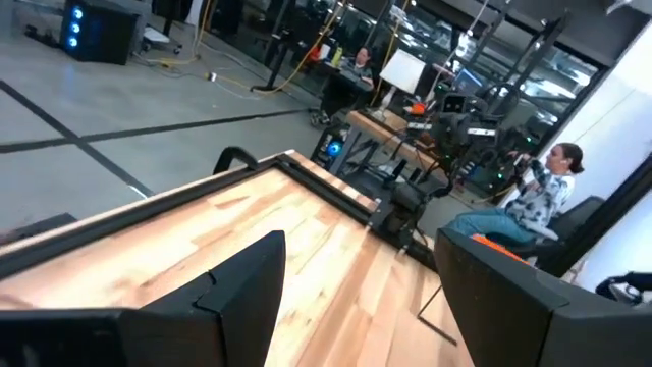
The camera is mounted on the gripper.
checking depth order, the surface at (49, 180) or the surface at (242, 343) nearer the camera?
surface at (242, 343)
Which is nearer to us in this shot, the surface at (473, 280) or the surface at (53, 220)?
surface at (473, 280)
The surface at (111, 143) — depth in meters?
2.214
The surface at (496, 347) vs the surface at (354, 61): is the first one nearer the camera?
yep
